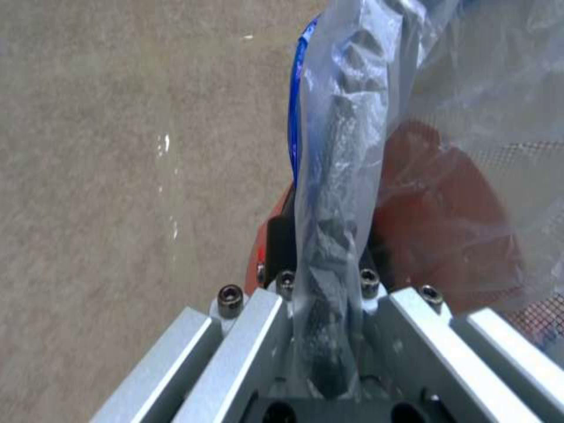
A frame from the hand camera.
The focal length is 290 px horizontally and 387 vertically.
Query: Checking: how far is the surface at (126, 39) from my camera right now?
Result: about 56.7 centimetres
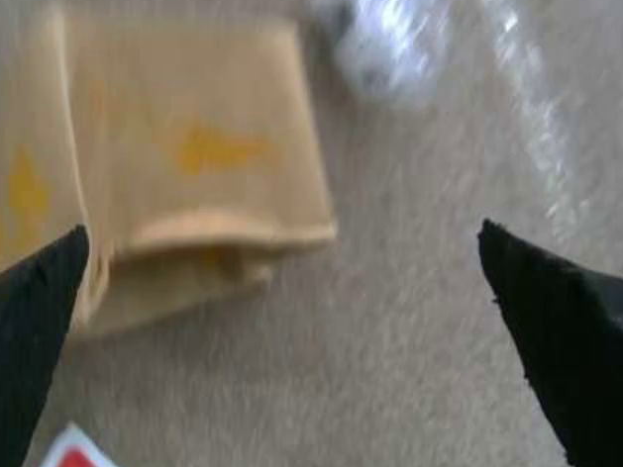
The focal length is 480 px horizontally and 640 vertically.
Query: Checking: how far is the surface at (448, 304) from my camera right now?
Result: about 32.0 centimetres
